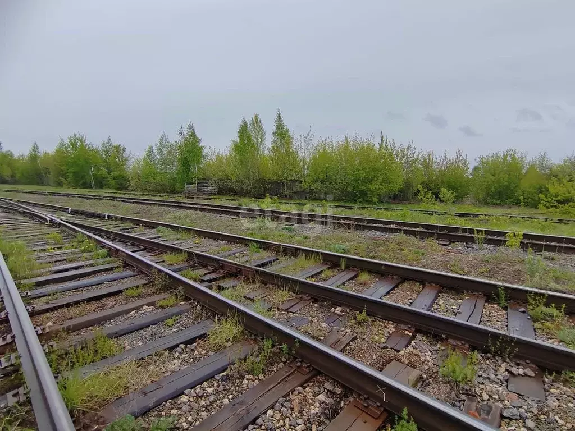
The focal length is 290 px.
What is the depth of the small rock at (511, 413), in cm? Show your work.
Endpoints: (501, 413), (520, 416)
Real span ≈ 13.2 cm
Apparent span = sqrt((520 - 501)^2 + (416 - 413)^2) = 19 px
Depth = focal length * real span / apparent span = 290 * 13.2 / 19 = 201.5 cm
